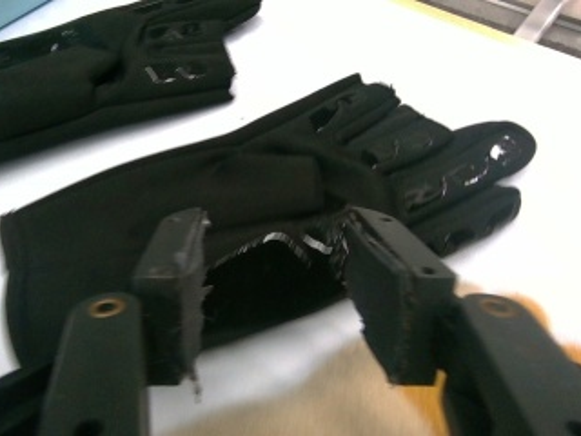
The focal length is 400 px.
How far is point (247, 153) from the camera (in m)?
0.176
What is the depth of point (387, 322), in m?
0.078
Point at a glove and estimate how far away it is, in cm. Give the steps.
Position in the image: (344, 149)
Edges: (8, 319), (513, 123)
Span in the image = sqrt((513 - 8)^2 + (319 - 123)^2) = 542 px
Real span ≈ 21.7 cm
Distance = focal length * real span / span in the image = 400 * 21.7 / 542 = 16.0 cm
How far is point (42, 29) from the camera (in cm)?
22.8
